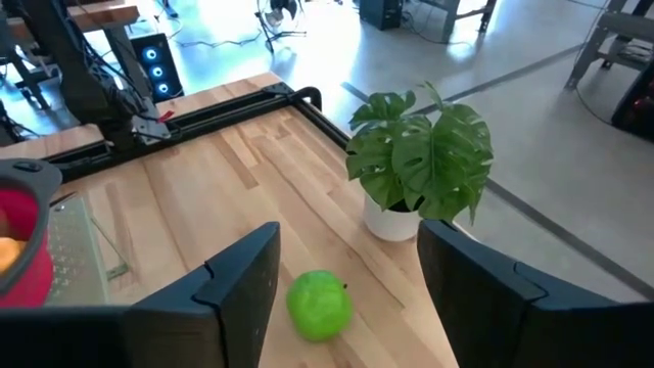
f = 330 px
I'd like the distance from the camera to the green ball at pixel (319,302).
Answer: 37.0 cm
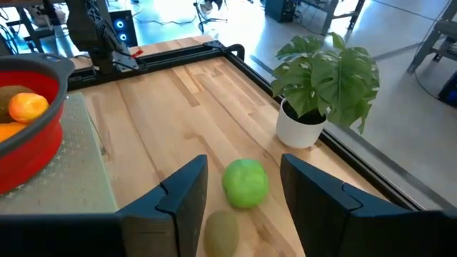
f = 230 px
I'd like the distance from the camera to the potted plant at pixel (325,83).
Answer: 33.2 cm
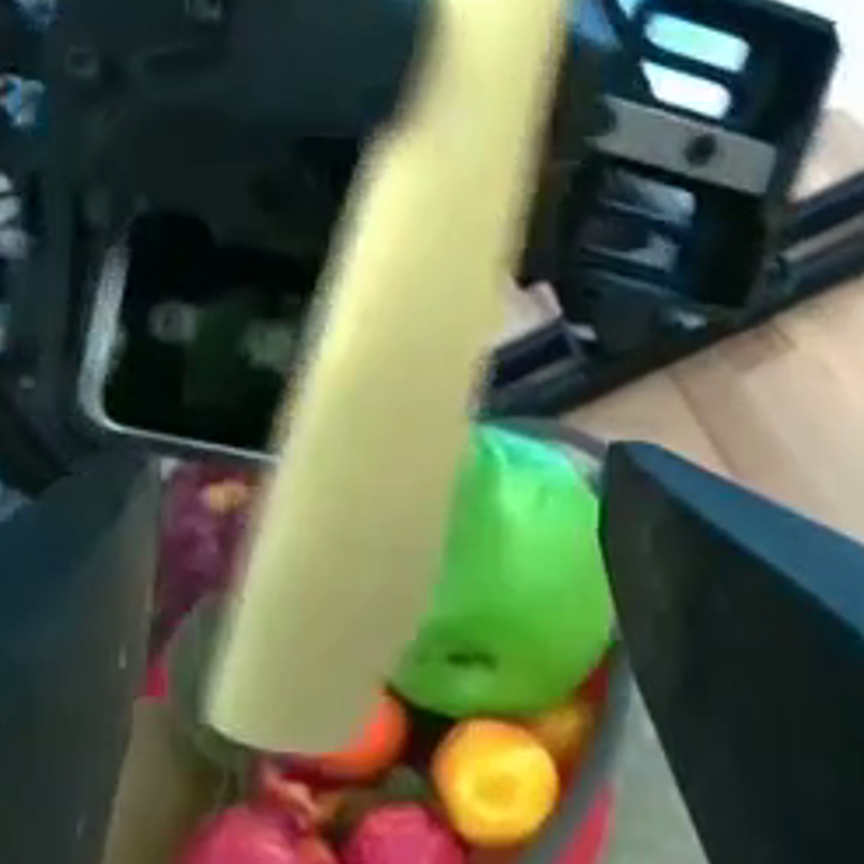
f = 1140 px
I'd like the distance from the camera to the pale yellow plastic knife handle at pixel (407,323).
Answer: 11.3 cm
